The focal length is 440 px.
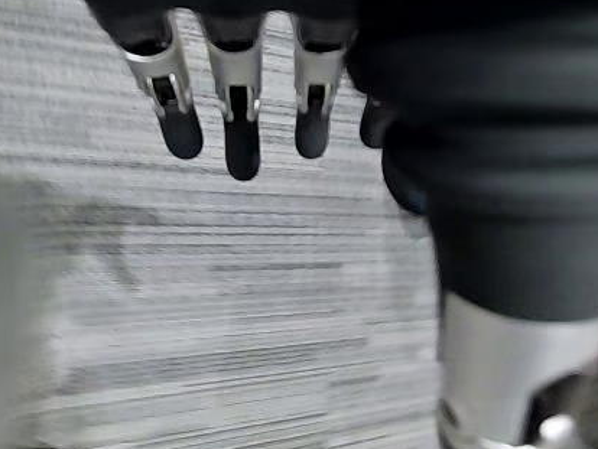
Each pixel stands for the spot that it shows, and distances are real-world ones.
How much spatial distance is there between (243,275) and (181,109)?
18.46 inches

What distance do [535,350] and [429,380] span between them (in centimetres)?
76.0

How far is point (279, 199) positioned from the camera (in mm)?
632

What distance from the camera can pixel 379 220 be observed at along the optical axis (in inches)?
28.24

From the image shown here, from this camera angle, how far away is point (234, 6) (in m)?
0.076

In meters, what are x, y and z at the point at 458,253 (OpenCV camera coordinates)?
(0.022, 0.004, 0.062)

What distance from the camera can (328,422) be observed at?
65.3 centimetres

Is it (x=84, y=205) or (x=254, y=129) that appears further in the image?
(x=84, y=205)

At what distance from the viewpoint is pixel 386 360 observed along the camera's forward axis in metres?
0.711

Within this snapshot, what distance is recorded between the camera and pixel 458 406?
0.243ft

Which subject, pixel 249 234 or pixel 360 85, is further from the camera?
pixel 249 234

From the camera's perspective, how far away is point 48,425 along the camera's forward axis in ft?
1.554

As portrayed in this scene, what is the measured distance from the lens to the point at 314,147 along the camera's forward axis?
0.180 m

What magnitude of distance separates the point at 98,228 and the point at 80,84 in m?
0.170

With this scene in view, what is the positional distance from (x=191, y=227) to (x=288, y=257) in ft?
0.489

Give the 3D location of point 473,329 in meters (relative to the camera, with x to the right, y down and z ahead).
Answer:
(0.027, 0.016, 0.068)

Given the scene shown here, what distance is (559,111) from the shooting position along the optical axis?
0.164 ft

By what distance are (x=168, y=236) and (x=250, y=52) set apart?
45.1 cm

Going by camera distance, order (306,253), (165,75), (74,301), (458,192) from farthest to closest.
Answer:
(306,253) → (74,301) → (165,75) → (458,192)

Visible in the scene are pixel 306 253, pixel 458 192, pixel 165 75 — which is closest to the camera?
pixel 458 192

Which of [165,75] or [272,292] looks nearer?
[165,75]

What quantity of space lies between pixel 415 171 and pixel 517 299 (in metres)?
0.023

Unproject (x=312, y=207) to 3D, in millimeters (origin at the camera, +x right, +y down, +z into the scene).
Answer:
(20, -26, 658)
